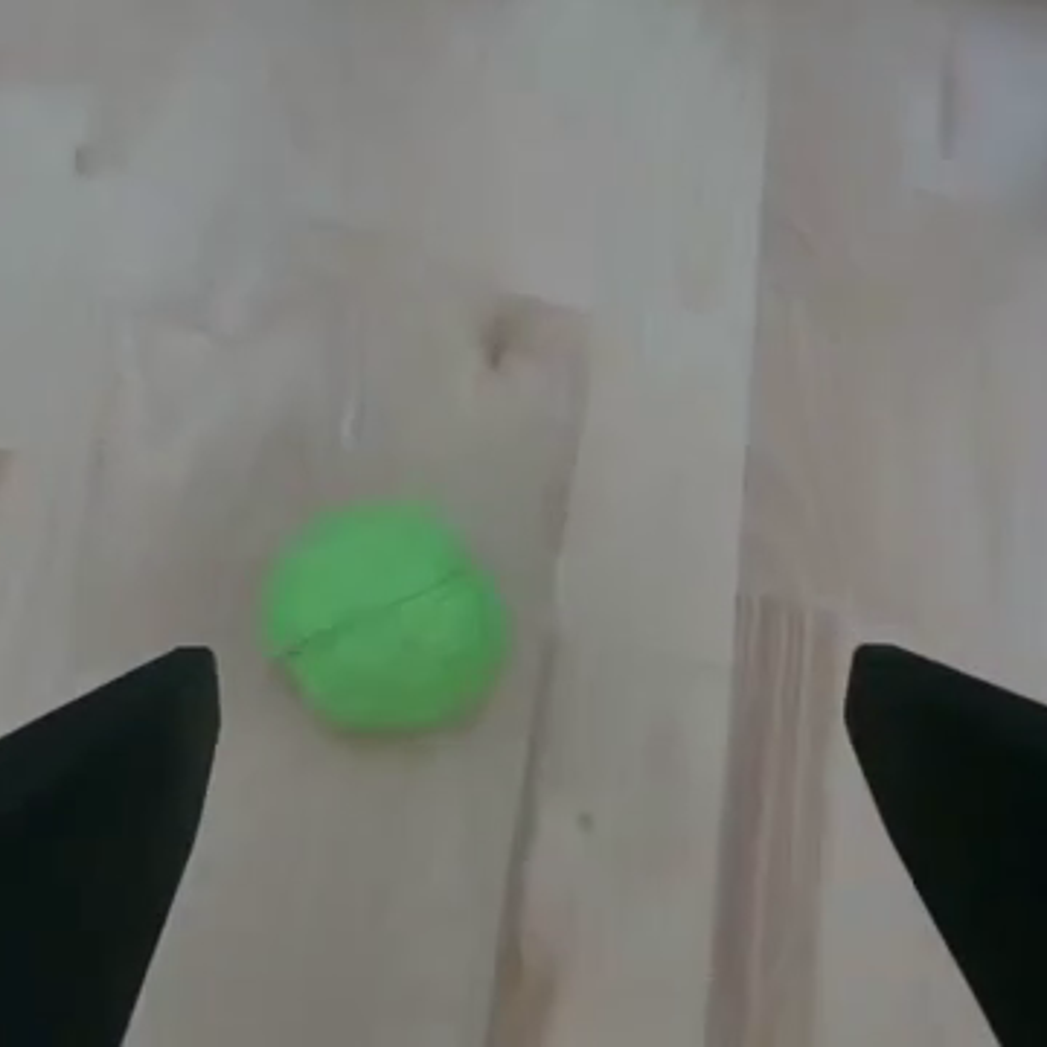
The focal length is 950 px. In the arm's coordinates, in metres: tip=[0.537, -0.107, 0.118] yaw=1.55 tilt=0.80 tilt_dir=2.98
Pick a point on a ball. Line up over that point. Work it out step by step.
Ball: pixel (385, 629)
Where the gripper would land: (432, 833)
Error right in the image ≈ -0.014 m
Error up in the image ≈ 0.034 m
Image right, in the arm's axes = (cos(yaw), sin(yaw)) = (cos(1.55), sin(1.55)) = (0.021, 1.000)
Image up, in the arm's axes = (-sin(yaw), cos(yaw)) = (-1.000, 0.021)
Move = error right × image right + error up × image up = -0.014 × (0.021, 1.000) + 0.034 × (-1.000, 0.021) = (-0.034, -0.013) m
Target = tip + move = (0.537, -0.107) + (-0.034, -0.013) = (0.503, -0.120) m
Distance to move = √((-0.034)² + (-0.013)²) = 0.036 m
Already lined up (within 0.02 m)? 0.036 ≥ 0.02, so no
